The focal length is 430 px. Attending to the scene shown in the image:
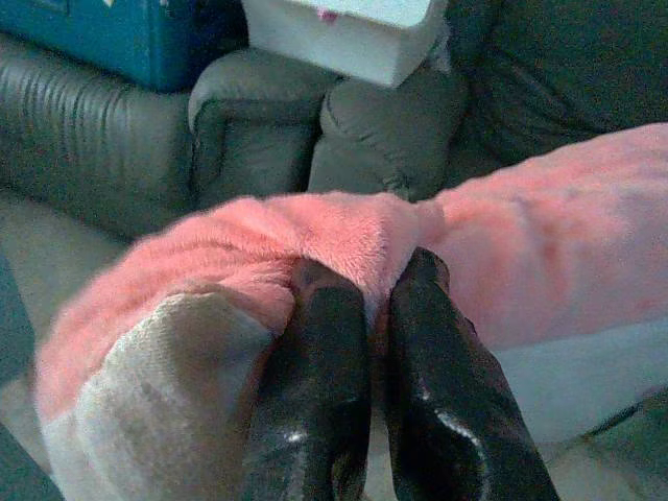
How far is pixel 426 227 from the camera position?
0.113 m

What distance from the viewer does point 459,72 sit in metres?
1.024

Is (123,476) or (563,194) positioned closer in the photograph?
(123,476)

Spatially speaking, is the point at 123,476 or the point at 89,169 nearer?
the point at 123,476

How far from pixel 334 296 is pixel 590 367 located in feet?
0.303

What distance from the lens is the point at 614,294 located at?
0.403ft

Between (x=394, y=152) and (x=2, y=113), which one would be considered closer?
(x=394, y=152)

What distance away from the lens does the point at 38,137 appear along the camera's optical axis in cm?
83.8

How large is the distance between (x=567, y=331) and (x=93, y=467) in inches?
4.49

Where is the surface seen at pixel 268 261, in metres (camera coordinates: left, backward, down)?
(0.016, -0.098, 0.003)

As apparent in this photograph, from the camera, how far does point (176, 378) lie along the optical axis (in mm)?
61

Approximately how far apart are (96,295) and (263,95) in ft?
2.124

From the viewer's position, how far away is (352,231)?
9.2cm

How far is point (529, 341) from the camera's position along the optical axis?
11.3cm

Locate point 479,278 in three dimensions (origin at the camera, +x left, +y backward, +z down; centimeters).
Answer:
(-3.7, -11.1, 0.8)

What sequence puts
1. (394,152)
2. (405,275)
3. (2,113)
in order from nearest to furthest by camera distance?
(405,275)
(394,152)
(2,113)

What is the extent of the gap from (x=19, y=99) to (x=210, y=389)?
1.002 m

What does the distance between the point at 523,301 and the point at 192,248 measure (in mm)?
88

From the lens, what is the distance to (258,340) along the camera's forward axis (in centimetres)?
7.1

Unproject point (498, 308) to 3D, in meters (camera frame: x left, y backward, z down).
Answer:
(-0.041, -0.110, 0.016)

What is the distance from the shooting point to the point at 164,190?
2.681 feet

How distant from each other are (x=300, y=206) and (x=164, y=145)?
74.1cm

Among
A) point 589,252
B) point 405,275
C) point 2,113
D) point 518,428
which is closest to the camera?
point 518,428
